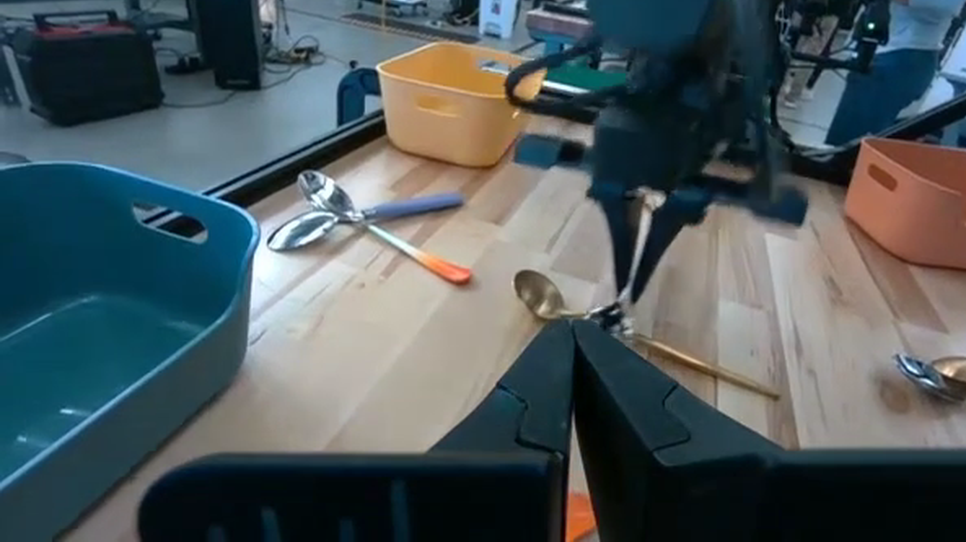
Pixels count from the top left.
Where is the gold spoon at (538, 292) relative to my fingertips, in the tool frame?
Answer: left by 0.002 m, down by 0.088 m and forward by 0.223 m
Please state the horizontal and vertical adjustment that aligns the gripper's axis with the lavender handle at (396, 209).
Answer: left by 0.115 m and down by 0.057 m
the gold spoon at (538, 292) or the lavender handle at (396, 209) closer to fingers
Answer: gold spoon
